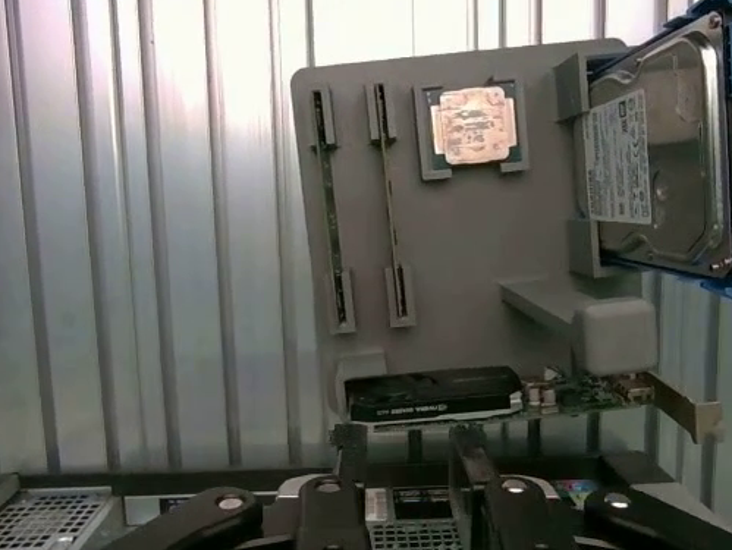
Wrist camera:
Which is nearer to us in this shot, the spot at (184, 514) or the spot at (602, 109)?
The spot at (184, 514).
For this photo, is the card at (455, 393) or the ram at (333, 220) closer to the camera?
The card.
How far away from the viewer does the spot at (531, 145) sit? In cm, please.
35.1 centimetres.
Is the spot at (452, 404) or the spot at (123, 245) the nearer one?
The spot at (452, 404).
